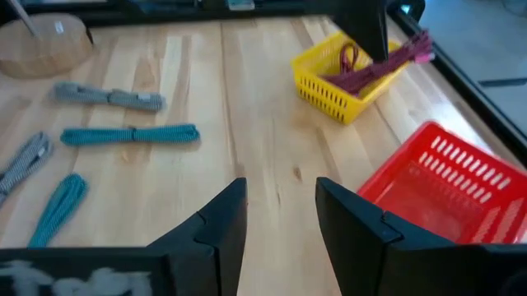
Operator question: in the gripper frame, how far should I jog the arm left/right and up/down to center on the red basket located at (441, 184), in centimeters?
right 19.1; down 8.9
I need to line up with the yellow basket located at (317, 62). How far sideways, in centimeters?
right 6.9
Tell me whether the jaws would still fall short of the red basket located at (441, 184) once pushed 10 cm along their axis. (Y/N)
Y
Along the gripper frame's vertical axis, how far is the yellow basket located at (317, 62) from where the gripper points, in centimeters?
up 3.3
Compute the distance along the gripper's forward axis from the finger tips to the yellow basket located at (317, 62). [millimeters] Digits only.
311
